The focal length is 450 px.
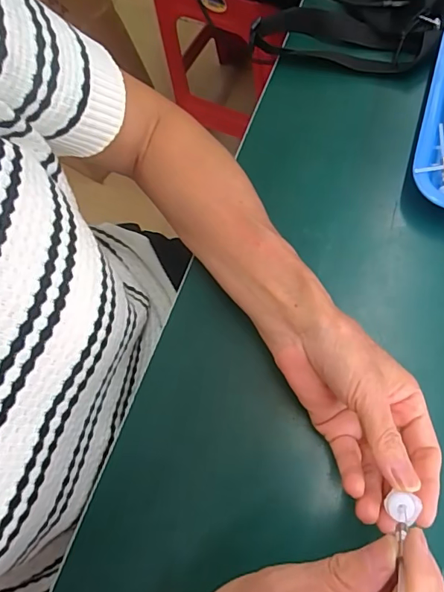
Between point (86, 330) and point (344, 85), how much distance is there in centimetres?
33.2

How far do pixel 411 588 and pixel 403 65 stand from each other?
1.421ft

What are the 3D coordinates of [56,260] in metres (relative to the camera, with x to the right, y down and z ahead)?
(-0.084, -0.021, 0.281)

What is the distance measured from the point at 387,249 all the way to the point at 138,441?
0.236 meters

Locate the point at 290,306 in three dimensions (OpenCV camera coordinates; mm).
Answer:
(49, 6, 287)

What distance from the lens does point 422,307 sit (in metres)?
0.333

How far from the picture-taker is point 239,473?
319 mm

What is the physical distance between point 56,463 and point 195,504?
0.290ft

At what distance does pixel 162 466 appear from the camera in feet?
1.075

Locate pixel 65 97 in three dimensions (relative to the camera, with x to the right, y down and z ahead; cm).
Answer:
(-8.4, -11.8, 29.1)

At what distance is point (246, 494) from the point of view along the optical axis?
1.020 ft

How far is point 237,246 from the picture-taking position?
0.321 metres

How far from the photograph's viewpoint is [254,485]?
1.028 feet

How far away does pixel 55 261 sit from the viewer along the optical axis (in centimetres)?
28.0

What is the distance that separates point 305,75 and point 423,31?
124mm

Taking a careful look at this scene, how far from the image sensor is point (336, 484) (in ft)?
0.985

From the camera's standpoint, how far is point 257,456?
32.2 cm

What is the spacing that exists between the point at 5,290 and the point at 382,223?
10.54 inches
